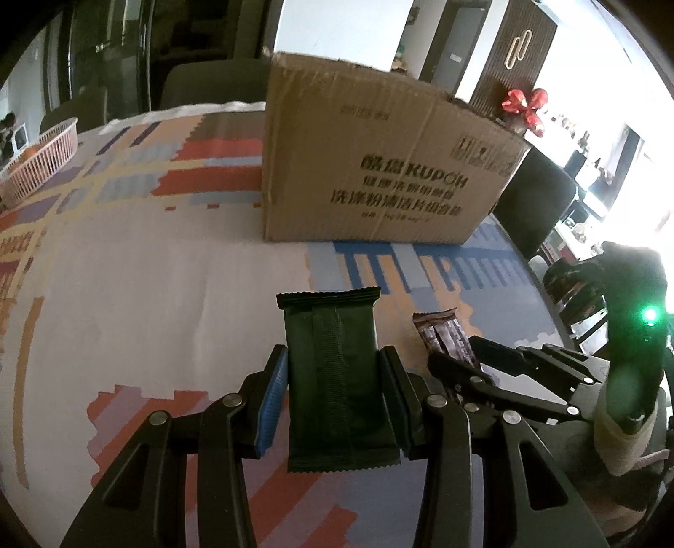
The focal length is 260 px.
(1) In terms of distance from the camera, does the worktop near (148,295) exceed the spot at pixel (156,162)?
1) Yes
2) No
Solution: 2
(2) Which lies at a shorter distance from the camera: the dark green packet near (337,384) or the spot at pixel (128,240)?
1) the dark green packet near (337,384)
2) the spot at pixel (128,240)
Solution: 1
(3) what depth is the spot at pixel (436,136) at
1) 7.9 cm
2) 15.6 cm
Solution: 2
(4) Is the camera closer to the spot at pixel (433,77) than to the spot at pixel (528,150)?
1) No
2) Yes
Solution: 1
(5) Straight-line distance, the worktop near (148,295) to the dark green packet near (337,384)?
1) 16.6 cm
2) 27.9 cm
Solution: 1
(6) depth from camera for the spot at pixel (357,359)
1) 11.6 cm
2) 3.7 cm
3) 6.6 cm
4) 2.1 cm
Solution: 1
(7) please estimate depth for the spot at pixel (290,178)
1) 10.2 cm
2) 17.2 cm
Solution: 2
